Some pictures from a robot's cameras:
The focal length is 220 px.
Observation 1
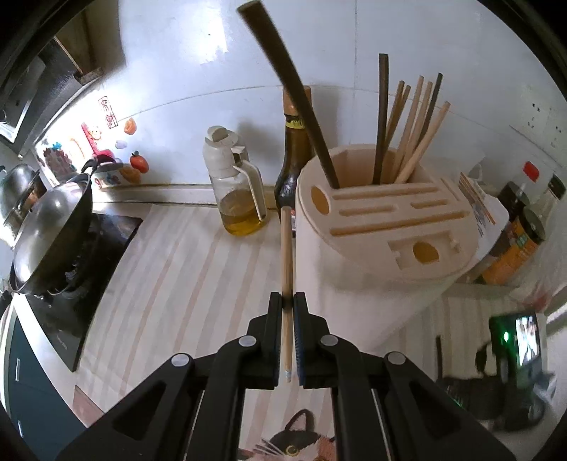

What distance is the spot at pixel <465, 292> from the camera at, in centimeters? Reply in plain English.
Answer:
Somewhere near 26.2cm.
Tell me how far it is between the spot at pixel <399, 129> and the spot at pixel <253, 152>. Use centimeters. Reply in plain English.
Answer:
21.7cm
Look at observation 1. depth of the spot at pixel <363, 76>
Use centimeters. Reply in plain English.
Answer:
About 19.2cm from the camera.
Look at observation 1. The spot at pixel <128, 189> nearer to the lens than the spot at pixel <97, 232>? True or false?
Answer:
false
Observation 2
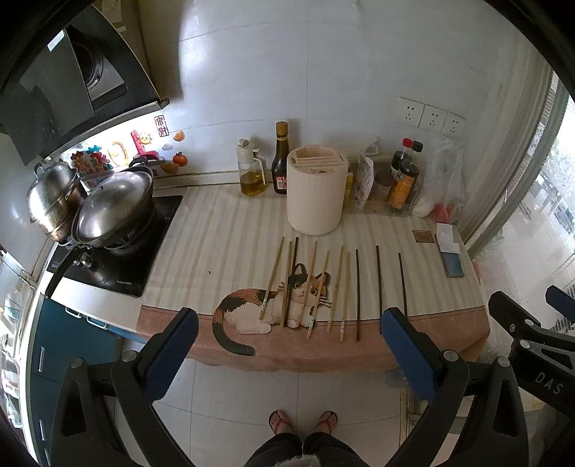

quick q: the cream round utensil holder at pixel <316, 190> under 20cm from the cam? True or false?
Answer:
false
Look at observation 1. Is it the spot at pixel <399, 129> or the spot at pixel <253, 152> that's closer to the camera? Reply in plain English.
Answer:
It's the spot at pixel <399, 129>.
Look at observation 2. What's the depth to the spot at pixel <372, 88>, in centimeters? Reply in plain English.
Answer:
Approximately 38.7cm.
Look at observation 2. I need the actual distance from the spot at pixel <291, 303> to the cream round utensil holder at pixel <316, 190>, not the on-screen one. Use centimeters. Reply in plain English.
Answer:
Just about 19.8cm.
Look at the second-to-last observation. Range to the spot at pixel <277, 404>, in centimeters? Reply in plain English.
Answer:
I'd estimate 20.8cm.
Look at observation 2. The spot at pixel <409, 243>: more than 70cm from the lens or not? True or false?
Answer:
false
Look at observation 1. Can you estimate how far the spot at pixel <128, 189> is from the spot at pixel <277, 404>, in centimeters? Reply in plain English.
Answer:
It's about 55.5cm.
